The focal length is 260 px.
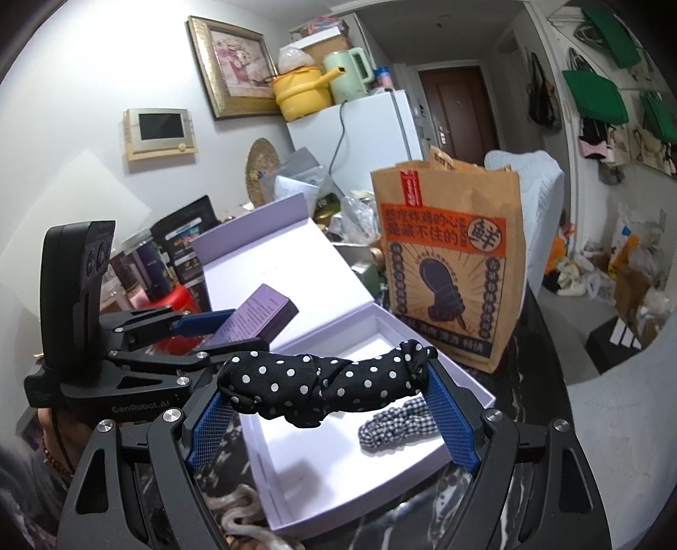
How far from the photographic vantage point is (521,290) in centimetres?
22.4

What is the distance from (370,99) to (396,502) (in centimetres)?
110.8

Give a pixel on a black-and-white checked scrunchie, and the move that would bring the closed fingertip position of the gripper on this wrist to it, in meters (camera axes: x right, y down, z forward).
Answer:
(397, 427), offset (0.062, 0.100, 0.095)

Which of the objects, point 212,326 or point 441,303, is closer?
point 212,326

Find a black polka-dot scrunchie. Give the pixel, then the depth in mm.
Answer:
[326, 383], 91 mm

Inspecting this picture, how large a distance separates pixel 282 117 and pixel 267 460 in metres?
1.312

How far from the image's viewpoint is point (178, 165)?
0.584m

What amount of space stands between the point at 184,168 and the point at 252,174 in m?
0.213

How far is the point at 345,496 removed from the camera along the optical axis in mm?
194

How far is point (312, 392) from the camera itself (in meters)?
0.088

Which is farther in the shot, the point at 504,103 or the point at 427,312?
the point at 504,103

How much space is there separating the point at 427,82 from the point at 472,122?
85.0 centimetres

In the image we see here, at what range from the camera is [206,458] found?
0.066 m

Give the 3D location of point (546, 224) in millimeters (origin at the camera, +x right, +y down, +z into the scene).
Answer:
(411, -124, 367)

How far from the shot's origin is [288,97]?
0.830 meters

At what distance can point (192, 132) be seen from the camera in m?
0.593

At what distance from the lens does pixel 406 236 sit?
0.893 ft

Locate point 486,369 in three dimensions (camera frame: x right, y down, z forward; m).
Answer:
(0.186, 0.098, 0.266)

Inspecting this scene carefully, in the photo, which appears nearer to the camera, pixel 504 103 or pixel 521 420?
pixel 521 420
